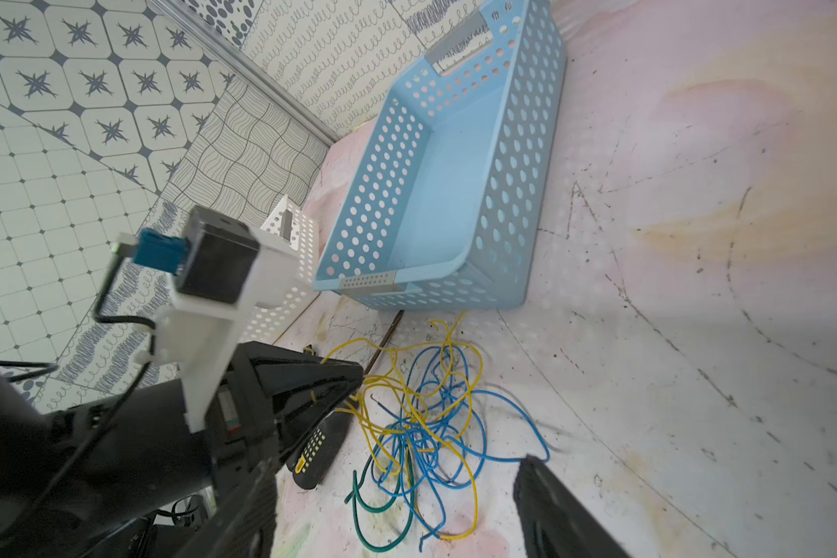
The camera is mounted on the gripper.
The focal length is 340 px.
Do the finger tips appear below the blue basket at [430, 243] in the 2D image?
yes
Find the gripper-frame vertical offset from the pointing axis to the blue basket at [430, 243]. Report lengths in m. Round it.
0.04 meters down
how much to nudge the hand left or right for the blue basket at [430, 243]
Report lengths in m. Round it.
0.04 meters right
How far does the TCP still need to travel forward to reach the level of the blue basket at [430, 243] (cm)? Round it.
~29 centimeters
